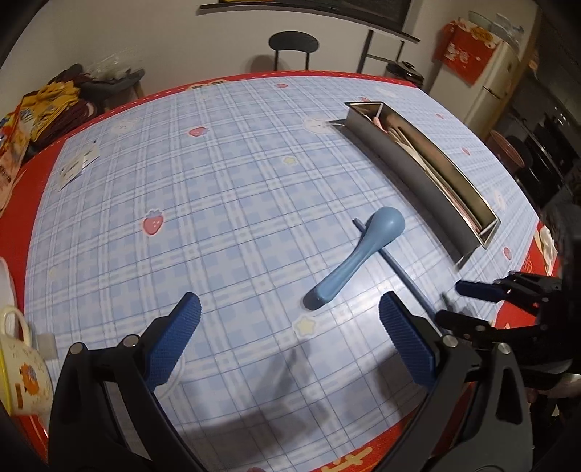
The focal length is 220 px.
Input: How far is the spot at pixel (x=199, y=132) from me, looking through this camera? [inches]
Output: 11.1 inches
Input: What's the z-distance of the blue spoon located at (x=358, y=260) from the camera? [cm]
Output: 19.7 centimeters
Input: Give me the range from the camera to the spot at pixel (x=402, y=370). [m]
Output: 0.154 meters
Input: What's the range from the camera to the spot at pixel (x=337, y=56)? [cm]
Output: 109.6 centimeters
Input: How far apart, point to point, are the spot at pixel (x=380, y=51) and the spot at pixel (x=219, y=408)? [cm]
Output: 188.5 centimeters
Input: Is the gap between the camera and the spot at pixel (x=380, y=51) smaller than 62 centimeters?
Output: no
